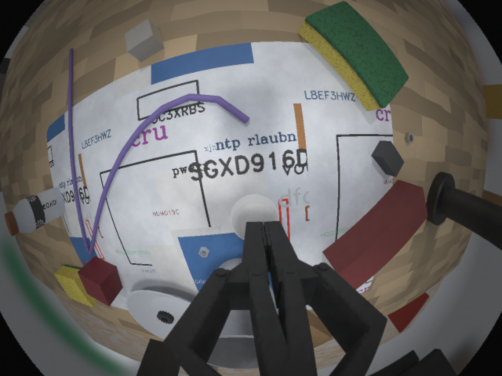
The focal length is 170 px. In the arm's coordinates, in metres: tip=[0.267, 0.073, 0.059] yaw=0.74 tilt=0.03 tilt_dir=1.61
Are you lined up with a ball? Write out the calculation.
Ball: at (252, 212)
Going straight down, the gripper lands at: (262, 232)
Error right in the image ≈ -0.008 m
Error up in the image ≈ 0.015 m
Image right, in the arm's axes = (cos(yaw), sin(yaw)) = (cos(0.74), sin(0.74)) = (0.738, 0.674)
Image up, in the arm's axes = (-sin(yaw), cos(yaw)) = (-0.674, 0.738)
Move = error right × image right + error up × image up = -0.008 × (0.738, 0.674) + 0.015 × (-0.674, 0.738) = (-0.016, 0.006) m
New position = tip + move = (0.267, 0.073) + (-0.016, 0.006) = (0.251, 0.079) m
Distance to move = √((-0.016)² + 0.006²) = 0.017 m
Lined up (within 0.02 m)? 0.017 < 0.02, so yes
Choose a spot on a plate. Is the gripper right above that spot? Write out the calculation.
Plate: at (151, 306)
Going straight down, the gripper lands at: (262, 232)
Error right in the image ≈ -0.161 m
Error up in the image ≈ -0.159 m
Image right, in the arm's axes = (cos(yaw), sin(yaw)) = (cos(0.74), sin(0.74)) = (0.738, 0.674)
Image up, in the arm's axes = (-sin(yaw), cos(yaw)) = (-0.674, 0.738)
Move = error right × image right + error up × image up = -0.161 × (0.738, 0.674) + (-0.159) × (-0.674, 0.738) = (-0.012, -0.226) m
New position = tip + move = (0.267, 0.073) + (-0.012, -0.226) = (0.255, -0.153) m
Distance to move = √((-0.012)² + (-0.226)²) = 0.226 m
Lined up (within 0.02 m)? 0.226 ≥ 0.02, so no
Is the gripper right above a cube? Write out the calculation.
Cube: at (143, 41)
Going straight down, the gripper lands at: (262, 232)
Error right in the image ≈ -0.102 m
Error up in the image ≈ 0.167 m
Image right, in the arm's axes = (cos(yaw), sin(yaw)) = (cos(0.74), sin(0.74)) = (0.738, 0.674)
Image up, in the arm's axes = (-sin(yaw), cos(yaw)) = (-0.674, 0.738)
Move = error right × image right + error up × image up = -0.102 × (0.738, 0.674) + 0.167 × (-0.674, 0.738) = (-0.188, 0.054) m
New position = tip + move = (0.267, 0.073) + (-0.188, 0.054) = (0.079, 0.127) m
Distance to move = √((-0.188)² + 0.054²) = 0.196 m
Lined up (within 0.02 m)? 0.196 ≥ 0.02, so no
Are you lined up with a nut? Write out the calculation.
Nut: at (203, 254)
Going straight down, the gripper lands at: (262, 232)
Error right in the image ≈ -0.057 m
Error up in the image ≈ -0.046 m
Image right, in the arm's axes = (cos(yaw), sin(yaw)) = (cos(0.74), sin(0.74)) = (0.738, 0.674)
Image up, in the arm's axes = (-sin(yaw), cos(yaw)) = (-0.674, 0.738)
Move = error right × image right + error up × image up = -0.057 × (0.738, 0.674) + (-0.046) × (-0.674, 0.738) = (-0.011, -0.072) m
New position = tip + move = (0.267, 0.073) + (-0.011, -0.072) = (0.256, 0.001) m
Distance to move = √((-0.011)² + (-0.072)²) = 0.073 m
Lined up (within 0.02 m)? 0.073 ≥ 0.02, so no
